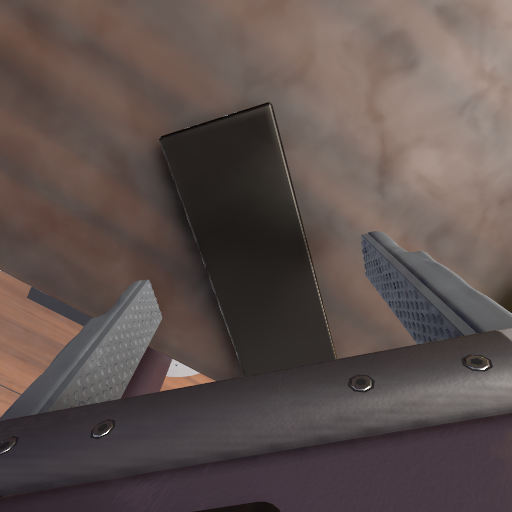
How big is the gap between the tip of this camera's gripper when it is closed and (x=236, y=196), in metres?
0.045

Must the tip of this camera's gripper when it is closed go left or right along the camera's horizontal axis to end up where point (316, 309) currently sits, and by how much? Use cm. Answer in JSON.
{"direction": "right", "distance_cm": 3.5}

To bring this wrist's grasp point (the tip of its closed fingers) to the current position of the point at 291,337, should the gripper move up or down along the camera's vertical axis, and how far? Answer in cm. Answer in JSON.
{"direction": "down", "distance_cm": 3.8}

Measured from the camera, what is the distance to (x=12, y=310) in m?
1.073

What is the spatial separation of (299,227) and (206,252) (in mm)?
53

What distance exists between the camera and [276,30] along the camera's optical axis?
0.603 ft

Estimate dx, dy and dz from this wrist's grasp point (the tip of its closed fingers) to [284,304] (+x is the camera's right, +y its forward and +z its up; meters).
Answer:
(0.016, 0.023, -0.017)

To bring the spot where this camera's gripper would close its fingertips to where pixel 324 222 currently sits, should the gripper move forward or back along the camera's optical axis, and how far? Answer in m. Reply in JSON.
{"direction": "forward", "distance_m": 0.032}

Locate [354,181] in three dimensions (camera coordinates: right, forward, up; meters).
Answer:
(0.058, 0.209, 0.044)

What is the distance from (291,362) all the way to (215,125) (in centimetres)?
14.5

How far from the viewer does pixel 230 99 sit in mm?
195

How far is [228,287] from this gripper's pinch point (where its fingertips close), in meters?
0.026

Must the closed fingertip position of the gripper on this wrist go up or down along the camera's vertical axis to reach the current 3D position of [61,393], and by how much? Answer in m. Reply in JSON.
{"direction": "down", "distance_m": 0.029}

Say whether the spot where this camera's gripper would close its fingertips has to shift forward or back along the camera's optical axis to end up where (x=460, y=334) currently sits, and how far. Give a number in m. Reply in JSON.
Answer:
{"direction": "back", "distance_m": 0.096}

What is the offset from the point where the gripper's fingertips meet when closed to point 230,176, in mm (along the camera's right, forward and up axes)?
(-14, -1, 53)

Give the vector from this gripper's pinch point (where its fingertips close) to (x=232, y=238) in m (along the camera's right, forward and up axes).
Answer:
(-0.014, 0.010, 0.021)

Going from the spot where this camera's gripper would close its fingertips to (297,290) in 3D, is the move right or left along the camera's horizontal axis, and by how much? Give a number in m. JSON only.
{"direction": "right", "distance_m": 0.023}

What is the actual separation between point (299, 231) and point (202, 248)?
0.179 feet

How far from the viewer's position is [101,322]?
14.4 centimetres

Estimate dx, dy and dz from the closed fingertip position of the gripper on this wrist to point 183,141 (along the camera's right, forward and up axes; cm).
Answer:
(-3.7, -0.7, 6.9)
